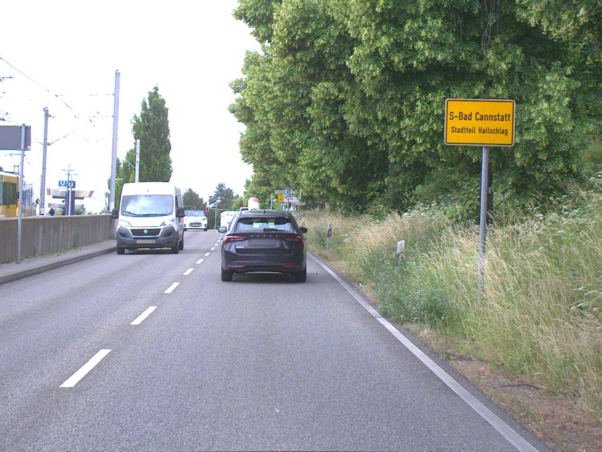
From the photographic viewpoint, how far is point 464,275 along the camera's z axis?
17855 mm

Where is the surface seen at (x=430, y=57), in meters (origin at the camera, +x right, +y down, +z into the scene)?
(2.19, -2.85, 21.92)

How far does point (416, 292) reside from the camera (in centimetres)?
1848

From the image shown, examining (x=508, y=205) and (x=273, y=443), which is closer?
(x=273, y=443)

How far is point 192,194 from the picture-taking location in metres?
48.9

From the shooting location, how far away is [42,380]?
11367mm

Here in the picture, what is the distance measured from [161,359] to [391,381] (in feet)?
8.70

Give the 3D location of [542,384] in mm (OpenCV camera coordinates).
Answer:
(2256, 1473, 12095)

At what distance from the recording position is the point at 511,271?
16559mm

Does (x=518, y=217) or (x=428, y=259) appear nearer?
(x=428, y=259)

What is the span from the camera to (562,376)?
1173 centimetres

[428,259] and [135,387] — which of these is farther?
[428,259]

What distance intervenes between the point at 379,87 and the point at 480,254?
547 centimetres

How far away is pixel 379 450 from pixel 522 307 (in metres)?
7.77

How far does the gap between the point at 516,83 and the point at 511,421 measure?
13613 millimetres

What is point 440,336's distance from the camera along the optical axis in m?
15.6

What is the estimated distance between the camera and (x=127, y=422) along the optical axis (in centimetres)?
920

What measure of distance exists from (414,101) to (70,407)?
13.9 metres

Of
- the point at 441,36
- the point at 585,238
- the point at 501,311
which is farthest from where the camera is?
the point at 441,36

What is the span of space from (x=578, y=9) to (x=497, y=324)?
4807 millimetres

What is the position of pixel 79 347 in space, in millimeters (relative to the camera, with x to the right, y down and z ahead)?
(-2449, 1330, 14234)

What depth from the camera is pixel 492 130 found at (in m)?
16.9

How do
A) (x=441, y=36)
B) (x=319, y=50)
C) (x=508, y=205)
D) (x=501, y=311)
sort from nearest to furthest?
(x=501, y=311)
(x=441, y=36)
(x=319, y=50)
(x=508, y=205)
